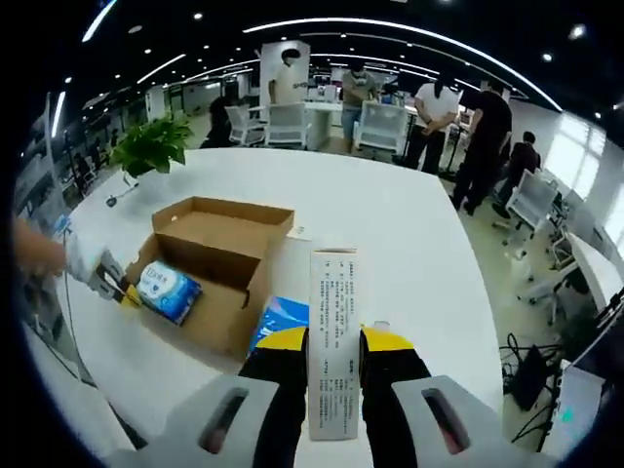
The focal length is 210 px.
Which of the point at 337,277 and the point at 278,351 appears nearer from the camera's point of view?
the point at 278,351

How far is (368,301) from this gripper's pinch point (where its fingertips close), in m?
0.257

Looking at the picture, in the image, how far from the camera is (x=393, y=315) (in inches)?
13.59

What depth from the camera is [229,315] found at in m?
0.320

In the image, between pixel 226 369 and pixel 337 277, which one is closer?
pixel 337 277

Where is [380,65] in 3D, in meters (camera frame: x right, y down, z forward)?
(1.262, -4.053, 3.443)

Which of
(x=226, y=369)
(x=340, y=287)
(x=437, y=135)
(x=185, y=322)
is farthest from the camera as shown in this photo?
(x=437, y=135)

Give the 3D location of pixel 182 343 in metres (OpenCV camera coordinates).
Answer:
(-0.257, 0.188, 0.264)

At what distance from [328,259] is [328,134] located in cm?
349.5

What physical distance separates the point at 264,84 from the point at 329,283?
6.010m

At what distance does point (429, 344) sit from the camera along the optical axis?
29.8 centimetres

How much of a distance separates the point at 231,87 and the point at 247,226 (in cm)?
609.5

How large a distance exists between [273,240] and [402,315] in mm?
266

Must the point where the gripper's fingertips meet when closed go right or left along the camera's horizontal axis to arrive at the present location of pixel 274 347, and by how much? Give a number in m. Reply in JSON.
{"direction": "left", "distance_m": 0.034}

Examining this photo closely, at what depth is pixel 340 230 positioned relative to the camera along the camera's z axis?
0.515 meters

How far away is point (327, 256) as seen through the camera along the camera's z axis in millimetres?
106

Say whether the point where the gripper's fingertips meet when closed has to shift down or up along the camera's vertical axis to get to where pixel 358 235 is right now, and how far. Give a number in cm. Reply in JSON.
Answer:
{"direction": "up", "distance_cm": 6.2}

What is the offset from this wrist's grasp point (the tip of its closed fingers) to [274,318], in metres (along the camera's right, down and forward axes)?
(-0.084, 0.056, 0.136)

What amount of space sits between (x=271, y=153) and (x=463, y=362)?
1.065 meters

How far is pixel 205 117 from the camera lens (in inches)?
164.45

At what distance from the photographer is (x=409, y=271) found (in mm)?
426

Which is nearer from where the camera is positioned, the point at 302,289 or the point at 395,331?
the point at 395,331

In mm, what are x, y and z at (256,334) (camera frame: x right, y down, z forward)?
(-95, 131, 246)

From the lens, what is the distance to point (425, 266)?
0.439 m

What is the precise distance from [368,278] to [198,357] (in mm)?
359

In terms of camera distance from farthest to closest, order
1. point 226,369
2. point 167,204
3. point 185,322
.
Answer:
point 167,204 → point 185,322 → point 226,369

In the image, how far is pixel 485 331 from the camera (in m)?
0.305
